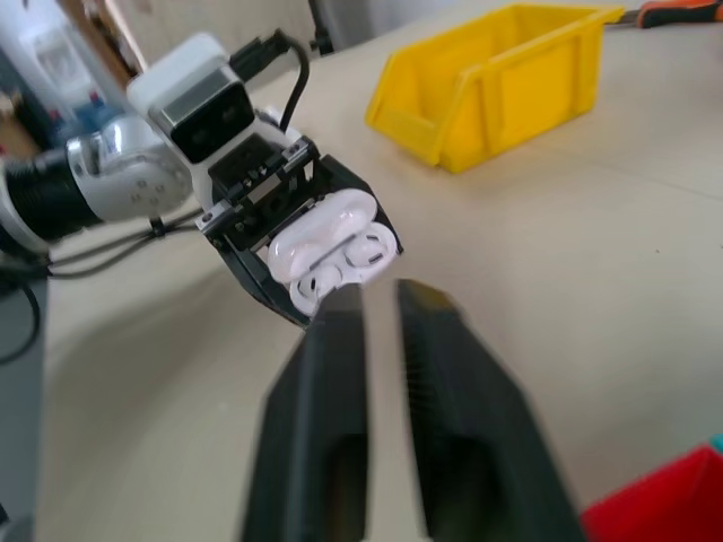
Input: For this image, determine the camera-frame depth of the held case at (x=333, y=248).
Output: 7.2 inches
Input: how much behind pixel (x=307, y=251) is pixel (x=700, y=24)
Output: 11.6 inches
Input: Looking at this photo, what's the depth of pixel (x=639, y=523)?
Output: 5.3 inches
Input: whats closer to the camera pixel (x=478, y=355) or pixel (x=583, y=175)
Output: pixel (x=478, y=355)
